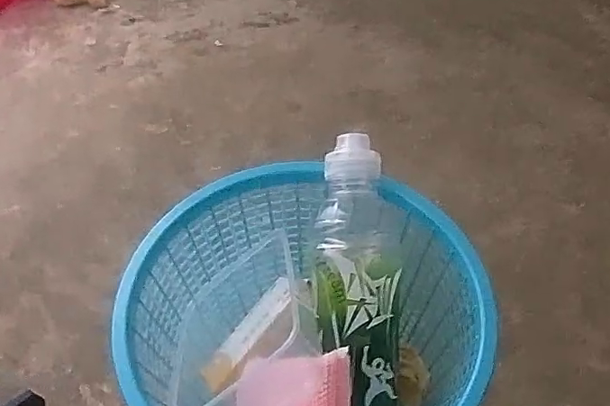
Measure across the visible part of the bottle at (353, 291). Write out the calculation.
Actual size ≈ 6.0 cm
Endpoints: (313, 297), (400, 286)
Apparent size = √((400 − 313)² + (297 − 286)²) = 88 px
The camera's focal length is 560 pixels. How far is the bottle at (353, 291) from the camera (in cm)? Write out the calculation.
Depth = focal length × actual size / apparent size = 560 × 6.0 / 88 = 38.2 cm
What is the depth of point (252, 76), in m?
0.813
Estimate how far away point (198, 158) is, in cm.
71.3
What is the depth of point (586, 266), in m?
0.654
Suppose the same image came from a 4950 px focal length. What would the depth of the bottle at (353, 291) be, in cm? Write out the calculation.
Depth = focal length × actual size / apparent size = 4950 × 6.0 / 88 = 337.5 cm
